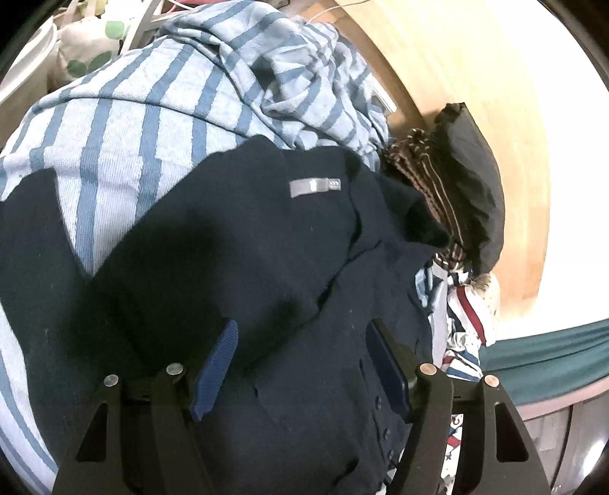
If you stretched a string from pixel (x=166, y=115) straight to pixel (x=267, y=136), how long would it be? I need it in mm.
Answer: approx. 97 mm
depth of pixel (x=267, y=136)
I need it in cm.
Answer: approx. 19.9 cm
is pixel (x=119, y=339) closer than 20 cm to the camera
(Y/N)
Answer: Y
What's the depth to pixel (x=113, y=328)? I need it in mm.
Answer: approx. 98 mm
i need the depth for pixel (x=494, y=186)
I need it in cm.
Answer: approx. 27.2 cm
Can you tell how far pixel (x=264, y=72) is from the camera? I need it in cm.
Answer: approx. 17.8 cm
